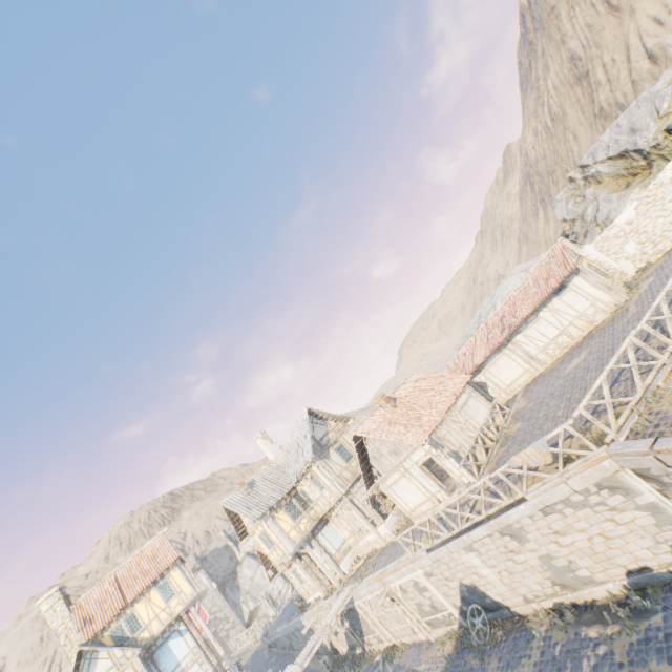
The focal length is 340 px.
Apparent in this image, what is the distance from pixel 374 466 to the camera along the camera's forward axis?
19703 millimetres

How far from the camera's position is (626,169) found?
21.2 meters

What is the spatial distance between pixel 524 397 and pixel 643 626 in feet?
41.3

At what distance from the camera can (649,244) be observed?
60.6ft

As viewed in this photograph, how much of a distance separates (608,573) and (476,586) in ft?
16.9

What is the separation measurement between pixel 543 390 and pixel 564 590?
963cm

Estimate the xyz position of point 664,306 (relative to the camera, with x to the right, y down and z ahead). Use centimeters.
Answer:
(999, -91, 1023)

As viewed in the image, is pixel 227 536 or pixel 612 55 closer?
pixel 612 55

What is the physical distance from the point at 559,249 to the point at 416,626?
2203 centimetres

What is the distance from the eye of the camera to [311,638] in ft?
60.4

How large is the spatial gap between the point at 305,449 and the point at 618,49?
54.5 meters

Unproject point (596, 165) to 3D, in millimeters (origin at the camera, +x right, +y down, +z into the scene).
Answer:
(18201, -11902, 23438)

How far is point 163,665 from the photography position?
2317cm

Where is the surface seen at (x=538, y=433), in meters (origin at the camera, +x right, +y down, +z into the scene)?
(8.48, 4.08, 14.10)

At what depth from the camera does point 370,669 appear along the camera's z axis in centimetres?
1895

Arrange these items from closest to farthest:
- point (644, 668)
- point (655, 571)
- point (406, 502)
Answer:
point (644, 668), point (655, 571), point (406, 502)

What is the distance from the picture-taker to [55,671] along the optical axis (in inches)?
2736

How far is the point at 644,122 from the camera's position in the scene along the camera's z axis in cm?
1969

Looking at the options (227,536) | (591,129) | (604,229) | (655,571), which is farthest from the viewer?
(227,536)

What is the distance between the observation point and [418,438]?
16.5 metres

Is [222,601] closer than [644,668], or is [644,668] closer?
[644,668]

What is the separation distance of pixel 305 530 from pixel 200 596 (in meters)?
10.5
